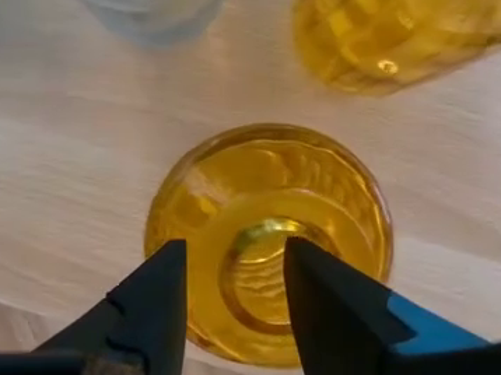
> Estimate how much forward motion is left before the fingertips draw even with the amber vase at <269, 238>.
0.7 centimetres.
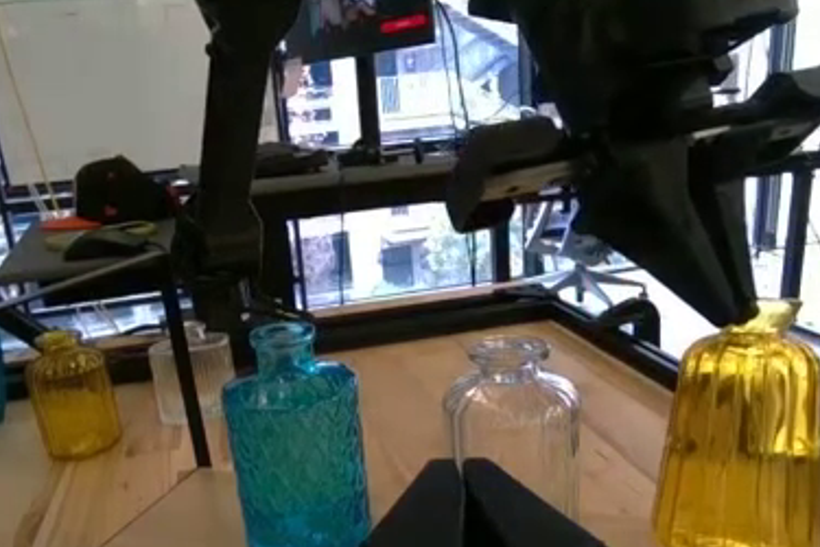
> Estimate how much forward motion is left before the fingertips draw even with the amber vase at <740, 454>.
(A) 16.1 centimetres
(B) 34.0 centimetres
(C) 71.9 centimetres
A
